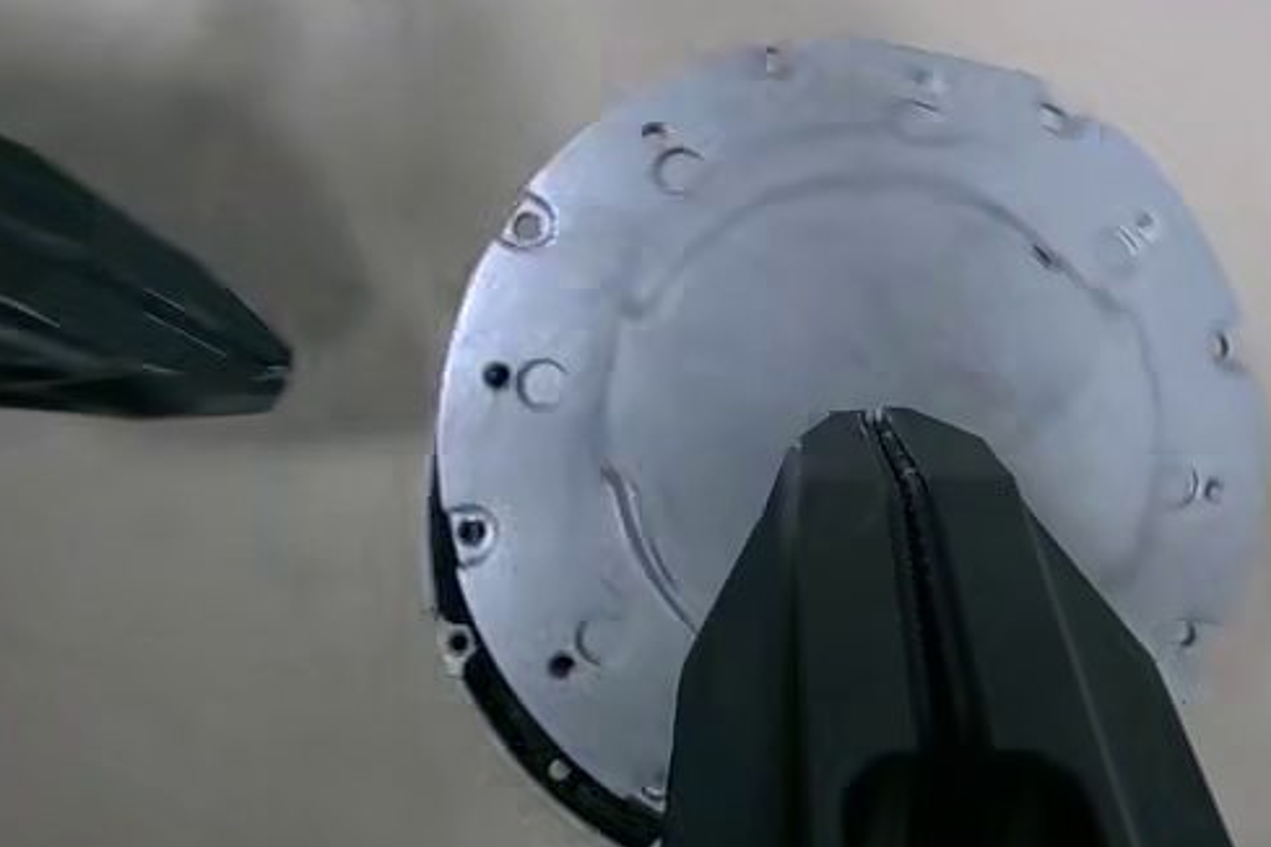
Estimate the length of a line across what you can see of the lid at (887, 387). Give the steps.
Actual size ≈ 8.6 cm
Edge pixels: (437, 489), (1235, 309)
Size in the image = √((1235 - 437)² + (489 - 309)²) = 818 px
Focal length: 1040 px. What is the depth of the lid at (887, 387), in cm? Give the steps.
Distance from the camera = focal length × actual size / size in the image = 1040 × 8.6 / 818 = 10.9 cm
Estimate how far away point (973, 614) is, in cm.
6.4
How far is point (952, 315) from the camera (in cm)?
10.9
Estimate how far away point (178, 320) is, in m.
0.126
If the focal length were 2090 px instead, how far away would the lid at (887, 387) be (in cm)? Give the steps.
Distance from the camera = focal length × actual size / size in the image = 2090 × 8.6 / 818 = 22.0 cm
